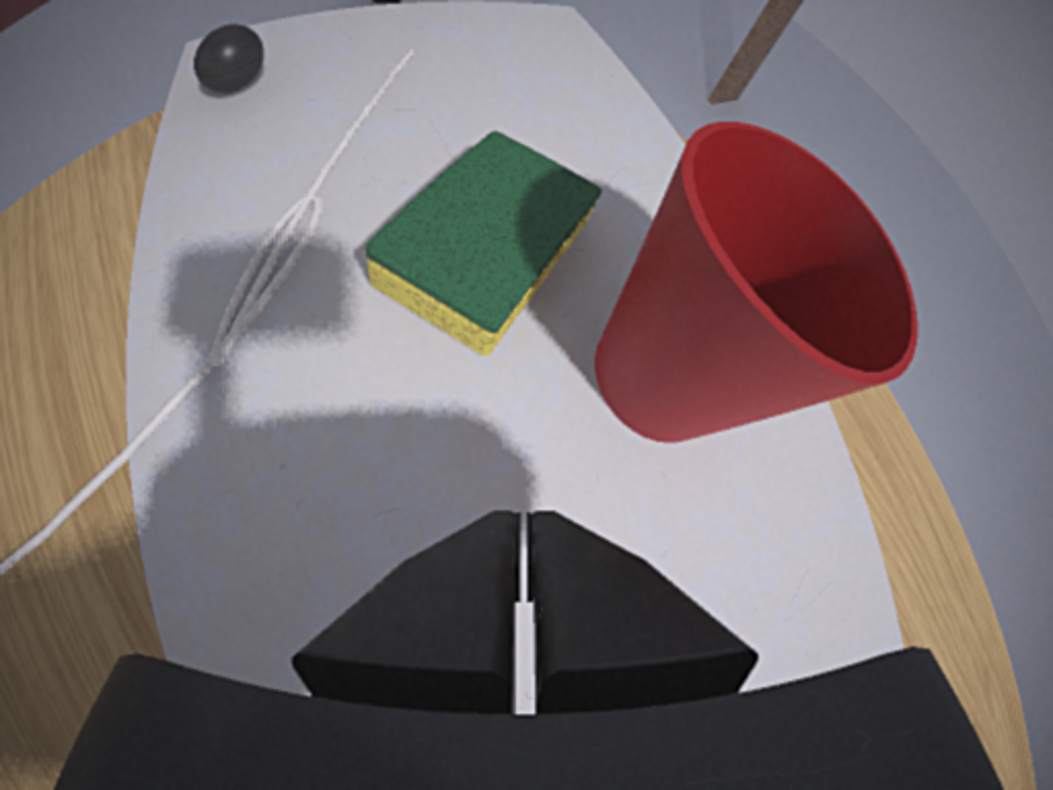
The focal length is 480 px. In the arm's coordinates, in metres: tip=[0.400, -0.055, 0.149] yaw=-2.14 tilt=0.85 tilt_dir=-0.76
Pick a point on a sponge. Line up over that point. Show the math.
Sponge: at (482, 239)
Going straight down, the gripper lands at: (481, 544)
Error right in the image ≈ -0.005 m
Error up in the image ≈ 0.104 m
Image right, in the arm's axes = (cos(yaw), sin(yaw)) = (cos(-2.14), sin(-2.14)) = (-0.539, -0.842)
Image up, in the arm's axes = (-sin(yaw), cos(yaw)) = (0.842, -0.539)
Move = error right × image right + error up × image up = -0.005 × (-0.539, -0.842) + 0.104 × (0.842, -0.539) = (0.090, -0.052) m
New position = tip + move = (0.400, -0.055) + (0.090, -0.052) = (0.490, -0.107) m
Length of the move = √(0.090² + (-0.052)²) = 0.104 m
Lined up already (within 0.02 m)? 0.104 ≥ 0.02, so no
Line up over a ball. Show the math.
Ball: at (229, 58)
Going straight down, the gripper lands at: (481, 544)
Error right in the image ≈ -0.149 m
Error up in the image ≈ 0.220 m
Image right, in the arm's axes = (cos(yaw), sin(yaw)) = (cos(-2.14), sin(-2.14)) = (-0.539, -0.842)
Image up, in the arm's axes = (-sin(yaw), cos(yaw)) = (0.842, -0.539)
Move = error right × image right + error up × image up = -0.149 × (-0.539, -0.842) + 0.220 × (0.842, -0.539) = (0.266, 0.007) m
New position = tip + move = (0.400, -0.055) + (0.266, 0.007) = (0.666, -0.048) m
Length of the move = √(0.266² + 0.007²) = 0.266 m
Lined up already (within 0.02 m)? 0.266 ≥ 0.02, so no
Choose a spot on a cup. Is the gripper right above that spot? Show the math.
Cup: at (712, 324)
Going straight down, the gripper lands at: (481, 544)
Error right in the image ≈ 0.041 m
Error up in the image ≈ 0.043 m
Image right, in the arm's axes = (cos(yaw), sin(yaw)) = (cos(-2.14), sin(-2.14)) = (-0.539, -0.842)
Image up, in the arm's axes = (-sin(yaw), cos(yaw)) = (0.842, -0.539)
Move = error right × image right + error up × image up = 0.041 × (-0.539, -0.842) + 0.043 × (0.842, -0.539) = (0.014, -0.058) m
New position = tip + move = (0.400, -0.055) + (0.014, -0.058) = (0.414, -0.113) m
Length of the move = √(0.014² + (-0.058)²) = 0.060 m
Lined up (within 0.02 m)? 0.060 ≥ 0.02, so no
